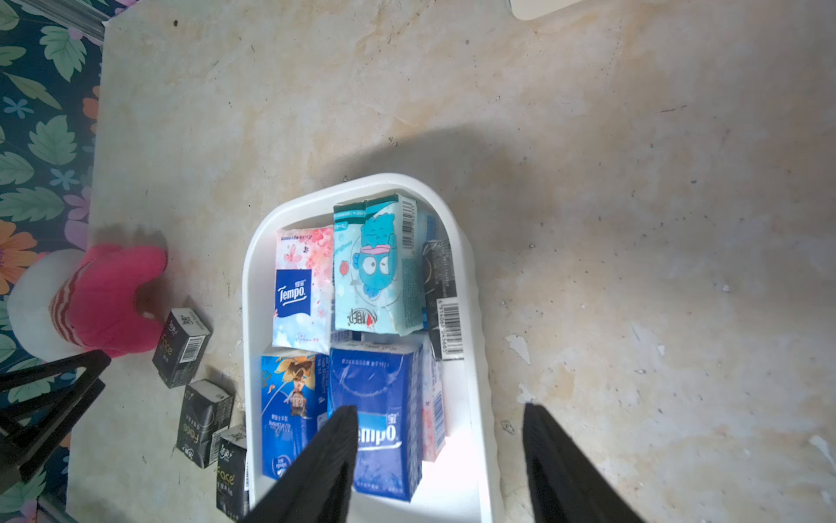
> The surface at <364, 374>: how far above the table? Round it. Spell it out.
seven centimetres
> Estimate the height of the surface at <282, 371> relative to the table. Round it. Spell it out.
seven centimetres
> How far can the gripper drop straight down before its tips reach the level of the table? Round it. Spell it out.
eleven centimetres
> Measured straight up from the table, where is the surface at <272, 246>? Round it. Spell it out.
six centimetres
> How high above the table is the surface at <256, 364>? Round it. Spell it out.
six centimetres
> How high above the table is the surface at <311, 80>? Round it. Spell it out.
zero centimetres
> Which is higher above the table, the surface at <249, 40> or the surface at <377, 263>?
the surface at <377, 263>
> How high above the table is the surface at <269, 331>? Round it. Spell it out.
six centimetres
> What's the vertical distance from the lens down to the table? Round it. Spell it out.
twenty centimetres
